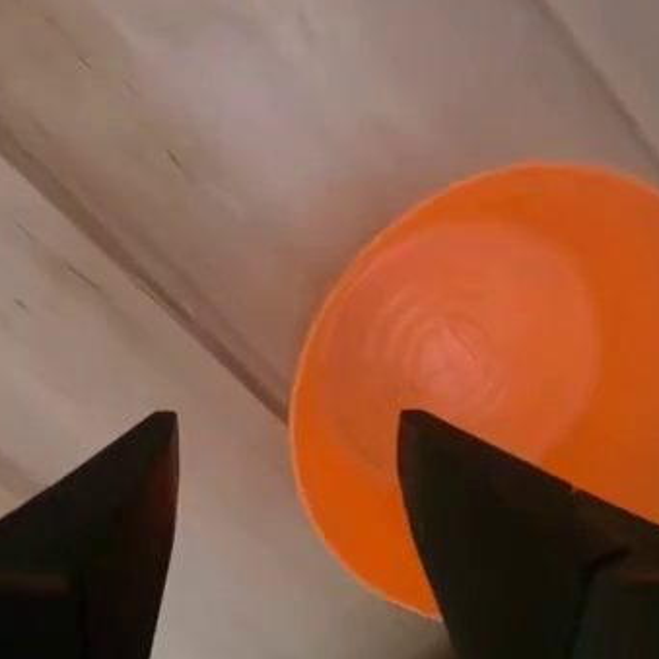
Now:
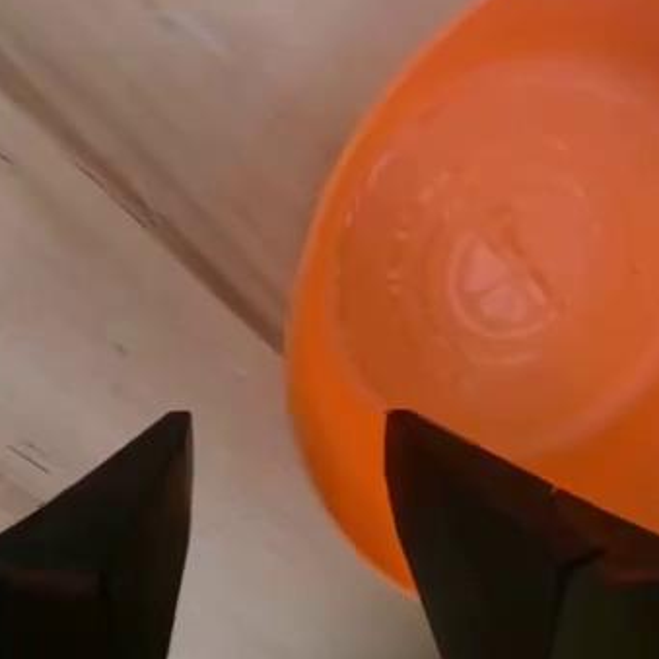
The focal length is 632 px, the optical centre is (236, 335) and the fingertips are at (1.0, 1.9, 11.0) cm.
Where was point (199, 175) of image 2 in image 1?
[227, 297]
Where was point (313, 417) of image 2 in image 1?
[306, 467]
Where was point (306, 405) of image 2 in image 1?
[300, 458]
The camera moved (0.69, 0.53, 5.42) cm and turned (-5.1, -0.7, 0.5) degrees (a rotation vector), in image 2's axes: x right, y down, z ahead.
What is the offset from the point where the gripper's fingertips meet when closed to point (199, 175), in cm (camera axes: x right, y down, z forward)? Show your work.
Same point in image 1: (227, 297)
Lens distortion: small
Corrected for the turn = (227, 297) rotated by (5.1, 0.7, -0.5) degrees = (234, 240)
Parallax in y = 240 - 175 = 65 px
Pixels from centre = 240 - 335 = -95 px
Depth = (focal length · move down - pixels from centre · move ahead) / parallax = (632 · 0.53 - (-95) · 5.42) / 65 = (334.96 - (-514.9)) / 65 = 849.86 / 65 = 13.1 cm
Right of the camera = (x - centre x) · depth / focal length = (199 - 236) · 13.1 / 632 = -0.8 cm
Down from the camera = (y - centre y) · depth / focal length = (175 - 335) · 13.1 / 632 = -3.3 cm
Offset = (right, down, depth) - fingertips = (-0.8, -3.3, 13.1) - (1.0, 1.9, 11.0) = (-1.8, -5.2, 2.1) cm
Between the fingers? no
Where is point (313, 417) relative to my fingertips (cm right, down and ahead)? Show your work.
Same point in image 1: (306, 467)
Lens distortion: small
Corrected for the turn = (306, 467) rotated by (5.1, 0.7, -0.5) degrees = (314, 409)
Parallax in y = 409 - 417 = -8 px, too small to triangulate
Depth by eye ≈ 12.6 cm
Right of the camera = (x - centre x) · depth / focal length = (313 - 236) · 12.6 / 632 = 1.5 cm
Down from the camera = (y - centre y) · depth / focal length = (417 - 335) · 12.6 / 632 = 1.6 cm
Offset = (right, down, depth) - fingertips = (1.5, 1.6, 12.6) - (1.0, 1.9, 11.0) = (0.5, -0.3, 1.6) cm
Between the fingers? no
